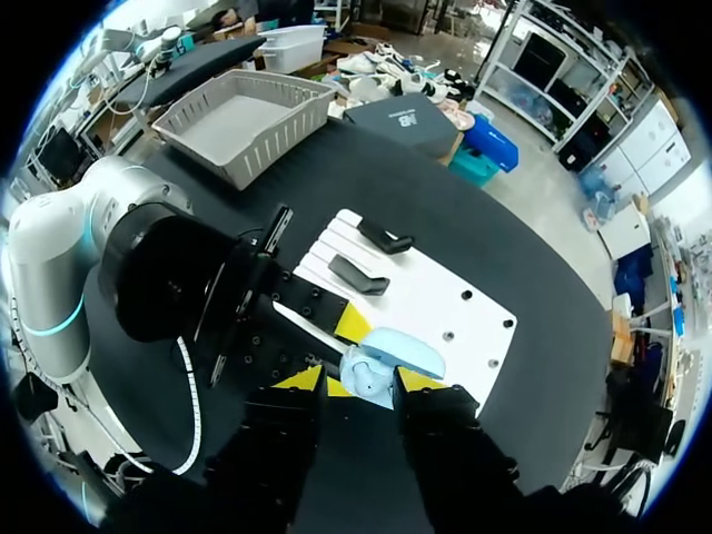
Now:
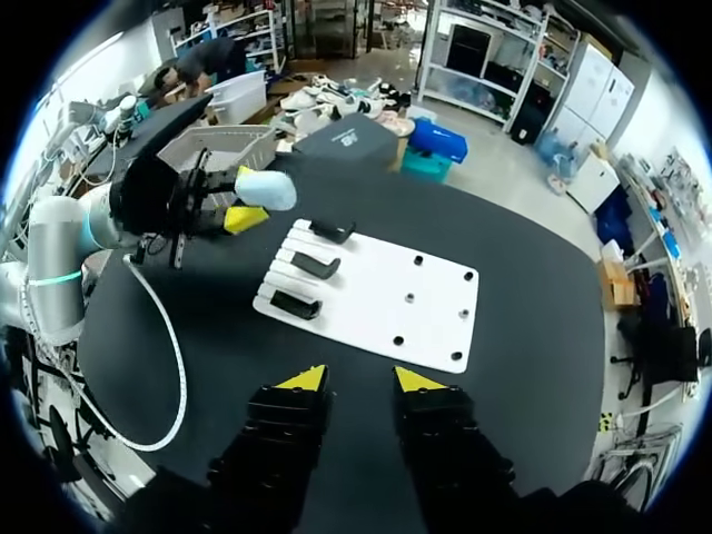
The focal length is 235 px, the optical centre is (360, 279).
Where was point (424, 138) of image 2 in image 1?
[479, 137]
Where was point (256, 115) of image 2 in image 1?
[308, 68]
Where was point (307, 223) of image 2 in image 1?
[356, 218]
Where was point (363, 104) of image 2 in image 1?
[428, 85]
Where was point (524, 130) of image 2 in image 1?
[573, 156]
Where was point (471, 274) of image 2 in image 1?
[511, 322]
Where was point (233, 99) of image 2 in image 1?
[286, 47]
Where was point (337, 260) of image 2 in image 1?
[385, 280]
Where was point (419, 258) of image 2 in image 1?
[469, 293]
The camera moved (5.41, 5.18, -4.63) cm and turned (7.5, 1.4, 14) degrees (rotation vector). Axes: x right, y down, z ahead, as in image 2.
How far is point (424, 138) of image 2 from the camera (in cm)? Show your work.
In image 1: (479, 137)
Lens distortion: too large to triangulate
Depth ≈ 110.6 cm
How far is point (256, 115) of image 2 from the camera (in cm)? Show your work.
In image 1: (308, 68)
Lens distortion: too large to triangulate
Depth ≈ 120.6 cm
